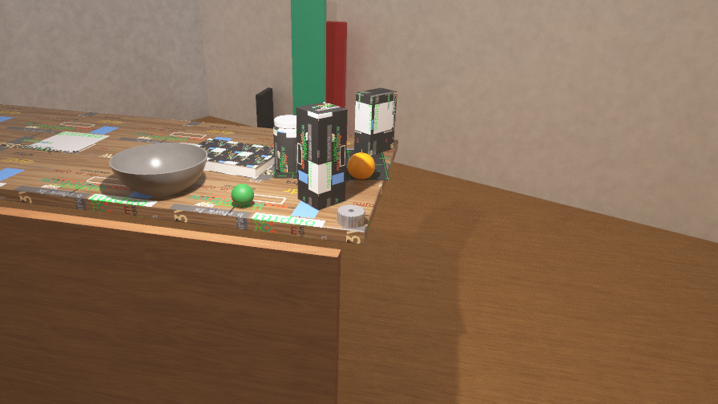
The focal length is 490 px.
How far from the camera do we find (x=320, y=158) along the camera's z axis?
953mm

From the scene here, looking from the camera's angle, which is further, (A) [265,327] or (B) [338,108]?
(B) [338,108]

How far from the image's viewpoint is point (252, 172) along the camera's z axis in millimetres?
1133

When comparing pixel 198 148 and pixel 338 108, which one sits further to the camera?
pixel 198 148

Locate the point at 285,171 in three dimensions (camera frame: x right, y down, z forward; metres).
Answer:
(-0.173, -0.071, 1.163)

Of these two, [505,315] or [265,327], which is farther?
[505,315]

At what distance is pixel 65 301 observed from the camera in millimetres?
744

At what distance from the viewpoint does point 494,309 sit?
2.25 metres

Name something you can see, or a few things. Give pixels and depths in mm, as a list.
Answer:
- gear [350,216]: 928 mm
- box [321,154]: 952 mm
- bowl [159,163]: 1120 mm
- ball [242,195]: 976 mm

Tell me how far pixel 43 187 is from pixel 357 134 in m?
0.73

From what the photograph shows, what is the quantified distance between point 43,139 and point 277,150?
27.07 inches

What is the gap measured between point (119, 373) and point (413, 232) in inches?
87.78

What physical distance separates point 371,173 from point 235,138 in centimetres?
47.3

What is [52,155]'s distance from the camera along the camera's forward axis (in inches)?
48.27

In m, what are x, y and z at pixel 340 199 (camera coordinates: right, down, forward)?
(-0.038, -0.004, 1.031)

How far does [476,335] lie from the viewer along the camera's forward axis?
2088mm

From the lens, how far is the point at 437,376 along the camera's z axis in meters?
1.87

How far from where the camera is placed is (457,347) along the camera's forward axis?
2017 mm
